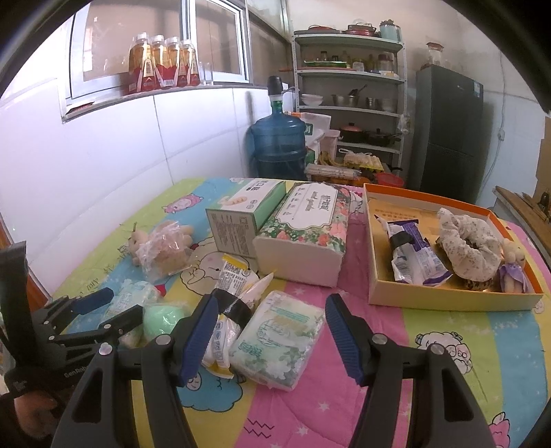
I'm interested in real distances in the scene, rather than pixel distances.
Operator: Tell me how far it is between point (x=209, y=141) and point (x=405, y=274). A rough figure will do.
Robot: Estimated: 72 cm.
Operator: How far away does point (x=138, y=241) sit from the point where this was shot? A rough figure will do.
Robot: Point (x=138, y=241) sits about 26 cm away.
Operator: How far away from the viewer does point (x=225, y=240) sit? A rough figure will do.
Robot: Around 25 cm.
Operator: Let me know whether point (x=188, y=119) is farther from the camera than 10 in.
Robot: yes
